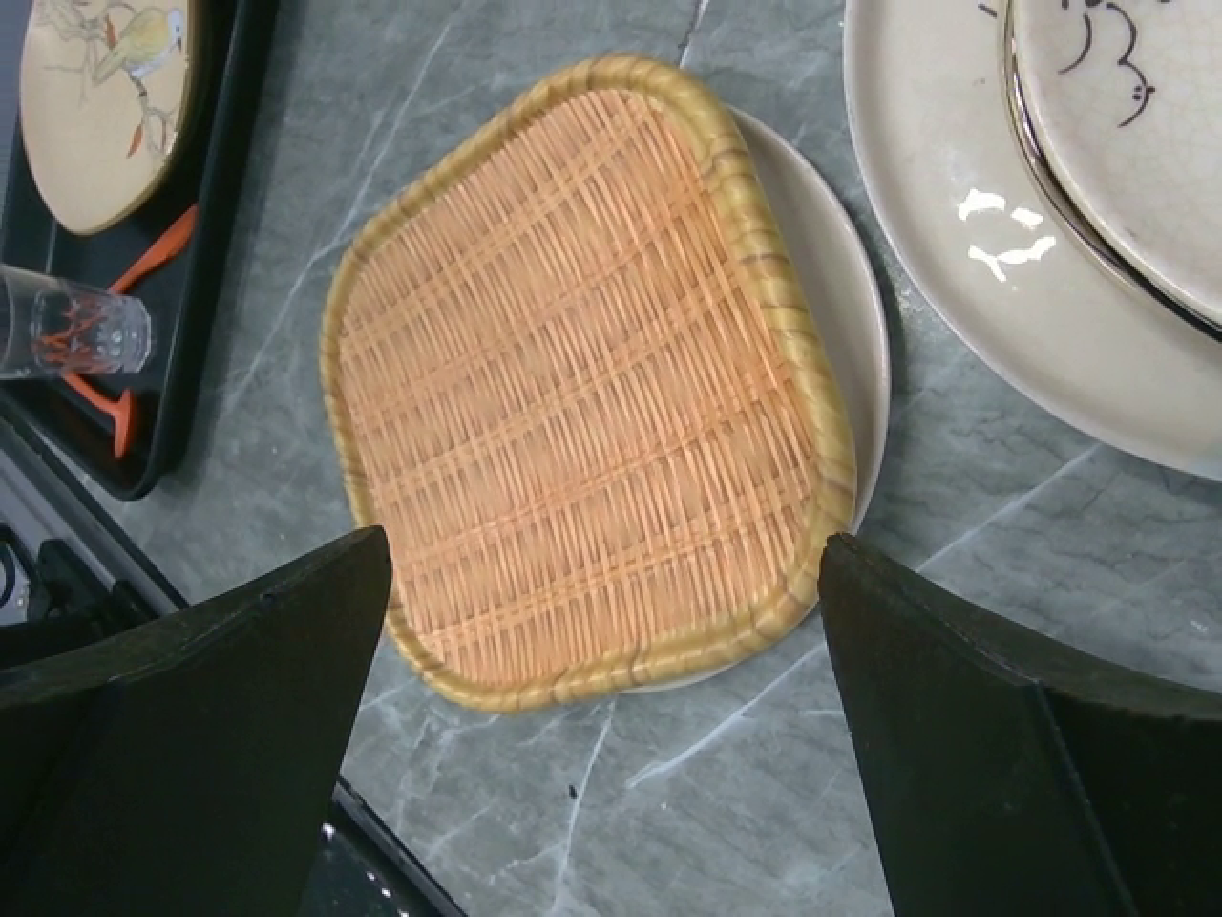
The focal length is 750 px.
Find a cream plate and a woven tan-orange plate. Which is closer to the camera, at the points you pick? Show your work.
Cream plate: pixel (107, 67), depth ≈ 45.3 cm
Woven tan-orange plate: pixel (596, 444), depth ≈ 25.6 cm
Compare the depths: 25.6 < 45.3
Answer: woven tan-orange plate
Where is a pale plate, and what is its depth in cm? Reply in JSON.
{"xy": [829, 256], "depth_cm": 22.4}
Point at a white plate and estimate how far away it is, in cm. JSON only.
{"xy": [1083, 344], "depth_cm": 15.9}
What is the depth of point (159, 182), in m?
0.393
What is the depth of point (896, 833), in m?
0.106
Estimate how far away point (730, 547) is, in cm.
22.4
